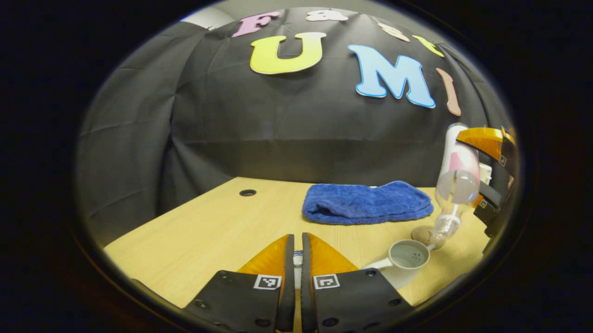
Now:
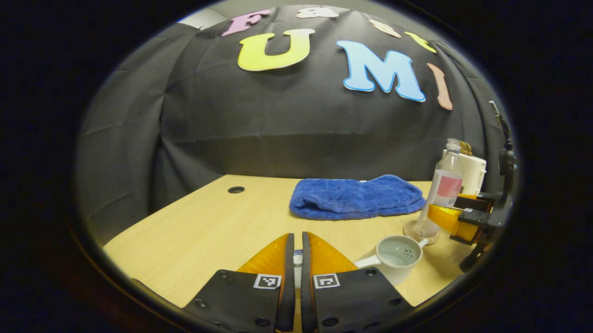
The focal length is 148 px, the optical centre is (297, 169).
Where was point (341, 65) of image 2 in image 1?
[353, 70]
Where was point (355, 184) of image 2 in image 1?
[366, 190]
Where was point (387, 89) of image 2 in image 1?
[398, 96]
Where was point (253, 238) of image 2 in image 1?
[267, 242]
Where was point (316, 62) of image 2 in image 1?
[328, 66]
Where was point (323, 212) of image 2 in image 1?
[335, 217]
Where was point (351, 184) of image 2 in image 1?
[362, 190]
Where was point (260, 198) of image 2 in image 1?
[272, 201]
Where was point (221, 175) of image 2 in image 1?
[232, 177]
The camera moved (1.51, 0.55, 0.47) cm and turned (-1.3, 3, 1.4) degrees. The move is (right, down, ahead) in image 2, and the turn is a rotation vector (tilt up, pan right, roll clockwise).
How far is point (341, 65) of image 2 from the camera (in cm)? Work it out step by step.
Same point in image 1: (353, 70)
Lens distortion: too large to triangulate
Depth: about 42.7 cm
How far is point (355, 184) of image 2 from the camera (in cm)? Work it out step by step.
Same point in image 1: (366, 190)
Lens distortion: too large to triangulate
Depth: about 40.3 cm
